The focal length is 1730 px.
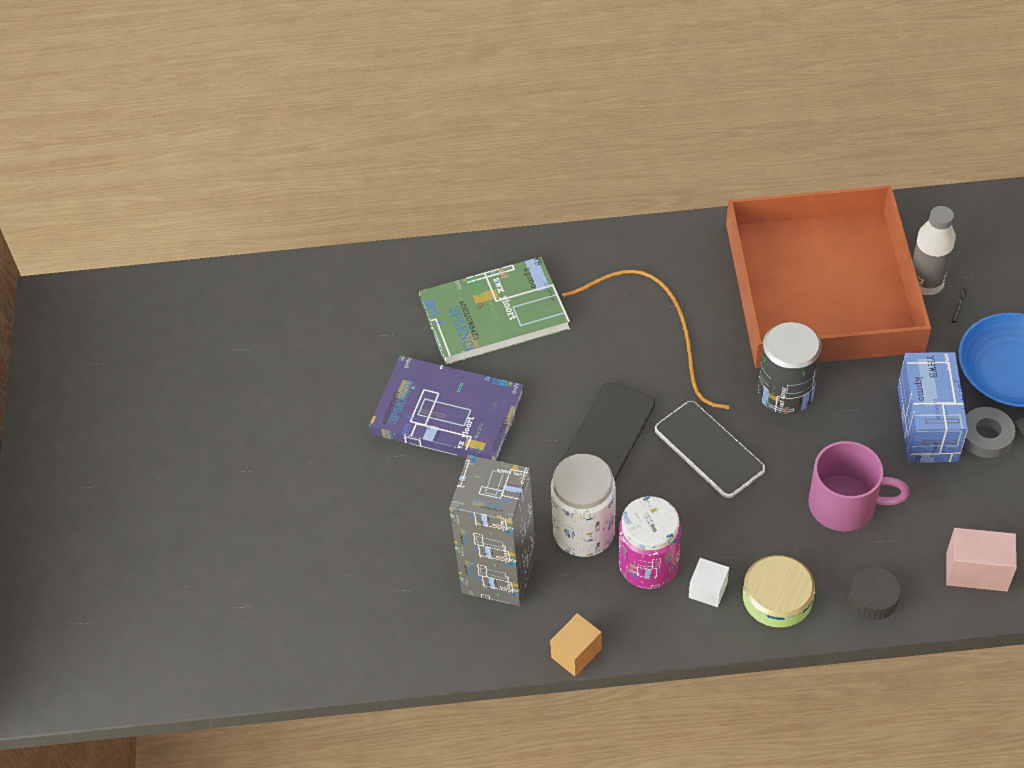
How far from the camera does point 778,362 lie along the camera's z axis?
7.176 feet

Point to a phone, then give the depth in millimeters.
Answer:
(710, 449), 2234 millimeters

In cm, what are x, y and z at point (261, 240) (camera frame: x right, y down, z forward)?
(-51.8, -29.6, 356.9)

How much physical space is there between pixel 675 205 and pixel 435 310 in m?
1.303

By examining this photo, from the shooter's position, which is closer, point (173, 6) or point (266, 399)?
point (266, 399)

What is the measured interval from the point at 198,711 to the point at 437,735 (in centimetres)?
90.6

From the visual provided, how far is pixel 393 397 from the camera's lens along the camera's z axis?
7.524ft

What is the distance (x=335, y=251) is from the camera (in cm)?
247.0

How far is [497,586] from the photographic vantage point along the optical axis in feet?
6.879

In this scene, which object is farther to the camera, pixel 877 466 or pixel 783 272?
pixel 783 272

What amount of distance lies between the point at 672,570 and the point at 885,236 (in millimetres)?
636

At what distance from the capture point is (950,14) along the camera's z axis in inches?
152.03

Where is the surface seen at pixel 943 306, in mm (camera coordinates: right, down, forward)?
(590, -106, 2362)

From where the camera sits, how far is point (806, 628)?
208.8 cm

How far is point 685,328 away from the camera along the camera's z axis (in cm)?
235.5

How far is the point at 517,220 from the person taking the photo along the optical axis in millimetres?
3568

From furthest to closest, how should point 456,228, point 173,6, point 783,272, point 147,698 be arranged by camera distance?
point 173,6 > point 456,228 > point 783,272 > point 147,698

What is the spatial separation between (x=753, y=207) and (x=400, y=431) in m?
0.602
